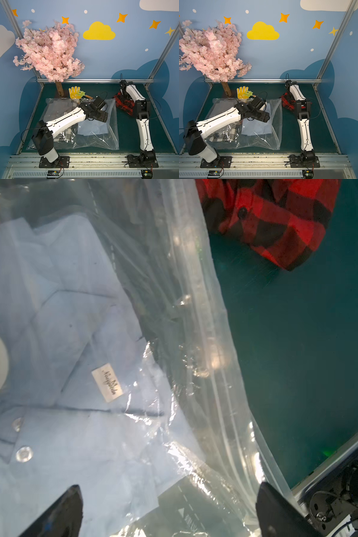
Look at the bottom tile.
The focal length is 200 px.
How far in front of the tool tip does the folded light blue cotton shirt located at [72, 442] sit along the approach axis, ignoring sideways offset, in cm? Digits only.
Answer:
6.9
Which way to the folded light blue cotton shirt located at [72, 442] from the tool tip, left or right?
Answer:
left
